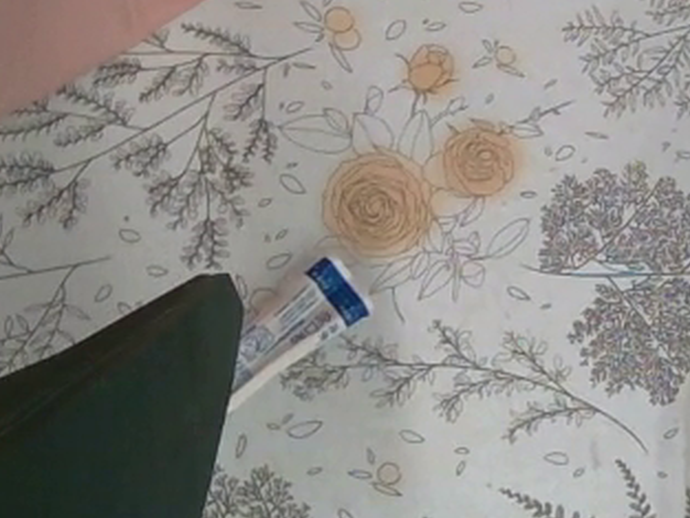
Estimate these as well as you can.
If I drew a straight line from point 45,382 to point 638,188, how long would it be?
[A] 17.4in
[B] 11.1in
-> B
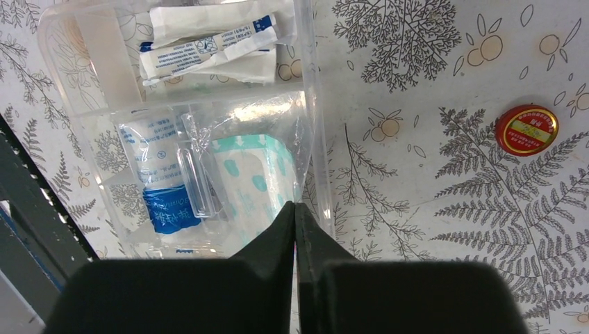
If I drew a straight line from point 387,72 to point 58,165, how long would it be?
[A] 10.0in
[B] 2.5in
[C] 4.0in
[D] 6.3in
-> A
